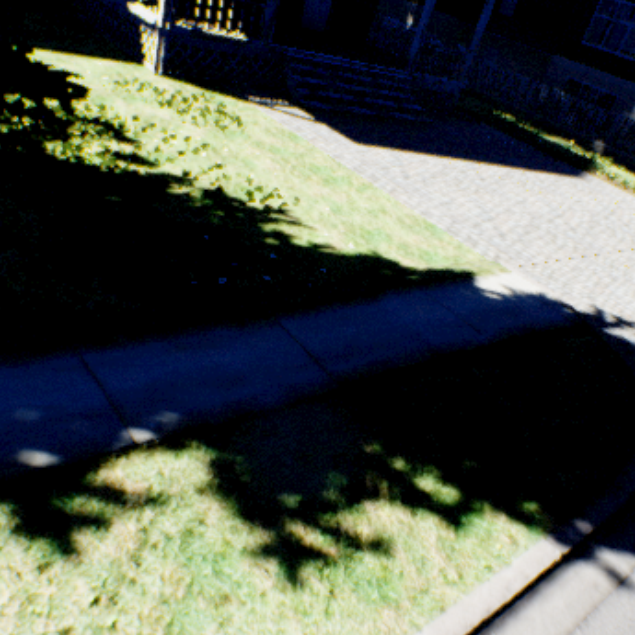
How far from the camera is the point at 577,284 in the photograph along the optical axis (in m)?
8.81

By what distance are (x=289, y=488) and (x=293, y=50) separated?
13003 mm

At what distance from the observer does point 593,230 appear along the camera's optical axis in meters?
11.9

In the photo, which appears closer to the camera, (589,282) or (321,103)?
(589,282)

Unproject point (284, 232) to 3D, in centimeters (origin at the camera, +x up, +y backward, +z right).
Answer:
(111, -779, -40)

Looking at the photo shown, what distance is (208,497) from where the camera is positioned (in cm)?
375

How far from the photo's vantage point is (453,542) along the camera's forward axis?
3.88m

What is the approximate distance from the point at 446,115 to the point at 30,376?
17.4 meters

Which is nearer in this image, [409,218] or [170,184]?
[170,184]

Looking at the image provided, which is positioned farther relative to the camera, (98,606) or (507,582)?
(507,582)

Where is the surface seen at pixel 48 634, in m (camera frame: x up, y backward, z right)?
(-1.49, -2.88, -1.24)

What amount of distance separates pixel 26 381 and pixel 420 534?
2.89 meters

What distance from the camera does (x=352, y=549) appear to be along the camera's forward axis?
3.66 meters

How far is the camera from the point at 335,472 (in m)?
4.18

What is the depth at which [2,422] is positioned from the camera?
3.91 metres

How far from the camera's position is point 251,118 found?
12223 millimetres

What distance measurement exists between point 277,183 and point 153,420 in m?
5.88

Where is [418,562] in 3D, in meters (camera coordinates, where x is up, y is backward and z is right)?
(-1.55, -3.68, 0.65)

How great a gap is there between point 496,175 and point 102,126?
28.6 feet

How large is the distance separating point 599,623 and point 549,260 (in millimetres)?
6816

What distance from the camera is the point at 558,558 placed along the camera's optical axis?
3.99 meters

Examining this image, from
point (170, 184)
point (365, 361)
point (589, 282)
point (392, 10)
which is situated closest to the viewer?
point (365, 361)

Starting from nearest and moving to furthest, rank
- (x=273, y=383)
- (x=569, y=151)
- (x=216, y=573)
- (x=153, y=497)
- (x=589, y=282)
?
(x=216, y=573)
(x=153, y=497)
(x=273, y=383)
(x=589, y=282)
(x=569, y=151)
